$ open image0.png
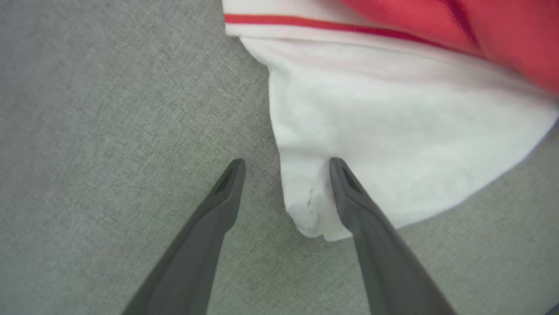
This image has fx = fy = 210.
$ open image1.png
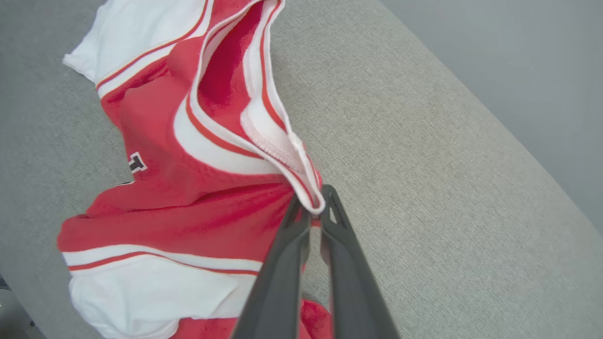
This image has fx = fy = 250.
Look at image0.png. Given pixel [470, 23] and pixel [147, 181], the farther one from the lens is pixel [147, 181].
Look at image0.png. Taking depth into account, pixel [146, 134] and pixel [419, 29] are 13.4 cm apart.
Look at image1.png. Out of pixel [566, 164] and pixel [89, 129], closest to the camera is pixel [89, 129].
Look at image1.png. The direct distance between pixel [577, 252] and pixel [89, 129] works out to 52.1 cm.
